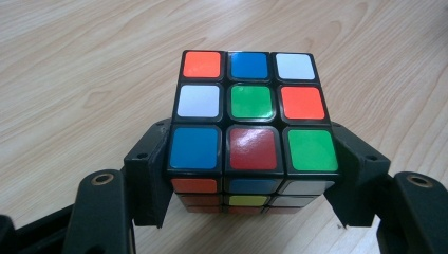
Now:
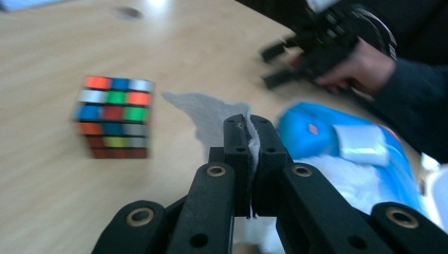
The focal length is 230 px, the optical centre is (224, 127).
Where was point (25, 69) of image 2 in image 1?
[130, 33]
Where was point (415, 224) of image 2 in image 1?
on the gripper
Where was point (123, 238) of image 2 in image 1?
on the gripper
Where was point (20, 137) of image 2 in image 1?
[133, 138]
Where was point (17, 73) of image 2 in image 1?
[121, 39]
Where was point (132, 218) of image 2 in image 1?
on the gripper
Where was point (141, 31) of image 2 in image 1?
out of view
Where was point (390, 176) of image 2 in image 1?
out of view
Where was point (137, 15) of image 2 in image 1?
out of view
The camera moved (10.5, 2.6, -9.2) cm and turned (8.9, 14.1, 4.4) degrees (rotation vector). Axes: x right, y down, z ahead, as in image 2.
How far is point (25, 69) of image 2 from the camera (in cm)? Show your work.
Match in image 1: (130, 33)
Lens distortion: small
With the camera's turn undone = (130, 33) rotated by (-8.9, -14.1, -4.4) degrees = (56, 72)
Shift in x = 56 − 25 = 31 px
Pixels from centre = 56 − 224 = -168 px
Depth = (focal length × move right − pixels from centre × move ahead) / shift = (230 × 10.5 − (-168) × (-9.2)) / 31 = (2415 − 1545.6) / 31 = 869.4 / 31 = 28.0 cm
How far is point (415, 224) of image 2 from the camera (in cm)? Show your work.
Match in image 1: it moves with the camera, so can't triangulate
Depth by eye ≈ 5.4 cm
